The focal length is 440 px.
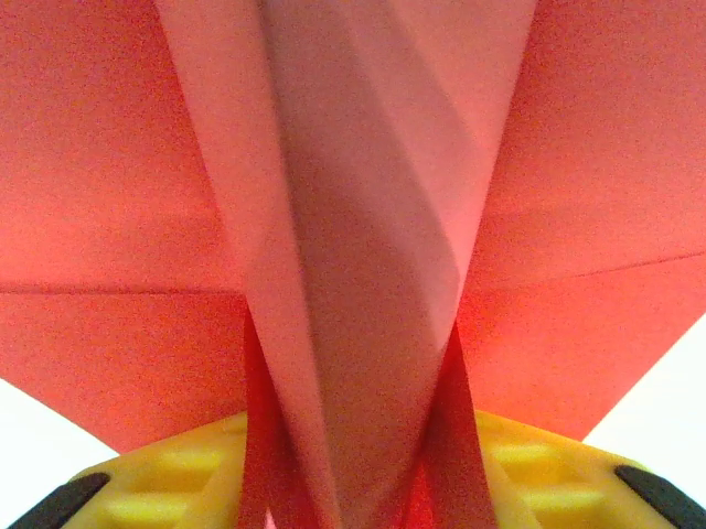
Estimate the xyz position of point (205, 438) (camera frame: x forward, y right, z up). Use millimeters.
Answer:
(75, -26, -30)

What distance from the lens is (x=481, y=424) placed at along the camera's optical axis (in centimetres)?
7.9

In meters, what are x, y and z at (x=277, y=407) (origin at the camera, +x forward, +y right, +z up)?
(0.080, -0.014, -0.026)

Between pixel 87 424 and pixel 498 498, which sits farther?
pixel 87 424

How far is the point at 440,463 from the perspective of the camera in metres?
0.08

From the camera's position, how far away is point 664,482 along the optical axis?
6.0 cm

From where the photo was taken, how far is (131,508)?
58 millimetres

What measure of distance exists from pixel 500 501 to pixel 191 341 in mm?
67

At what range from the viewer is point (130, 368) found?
9.5 centimetres

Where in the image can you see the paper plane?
(353, 276)

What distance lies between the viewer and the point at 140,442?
96 millimetres

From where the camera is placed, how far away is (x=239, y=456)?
69 millimetres

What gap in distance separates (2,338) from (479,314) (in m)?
0.10

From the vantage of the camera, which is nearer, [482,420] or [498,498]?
[498,498]

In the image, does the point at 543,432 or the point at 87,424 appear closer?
the point at 543,432

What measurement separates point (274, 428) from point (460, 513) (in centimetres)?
3.3

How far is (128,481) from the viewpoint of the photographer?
0.205 ft

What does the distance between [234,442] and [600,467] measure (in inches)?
2.28
